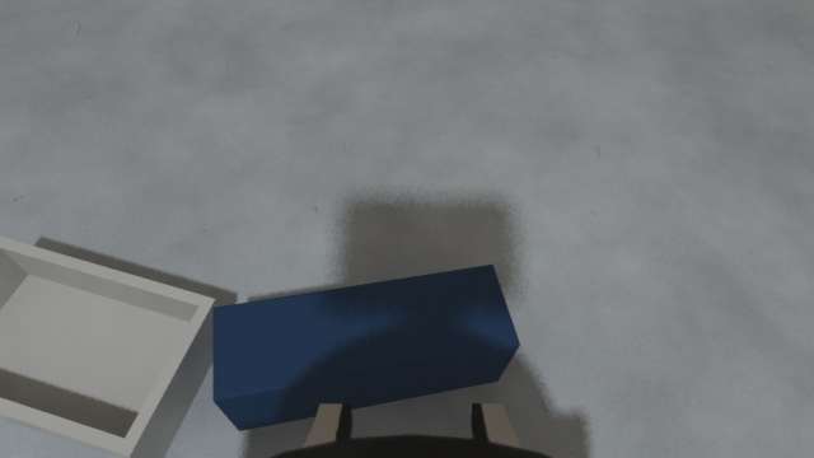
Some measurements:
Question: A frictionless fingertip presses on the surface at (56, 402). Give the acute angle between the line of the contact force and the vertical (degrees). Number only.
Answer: 0

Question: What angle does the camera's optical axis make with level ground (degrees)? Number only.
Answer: 56

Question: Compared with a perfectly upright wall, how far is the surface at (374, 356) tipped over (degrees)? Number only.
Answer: 90

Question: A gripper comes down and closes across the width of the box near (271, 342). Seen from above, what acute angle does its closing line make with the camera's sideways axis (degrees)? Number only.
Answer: 74

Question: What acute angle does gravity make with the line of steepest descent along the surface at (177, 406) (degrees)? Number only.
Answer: 0

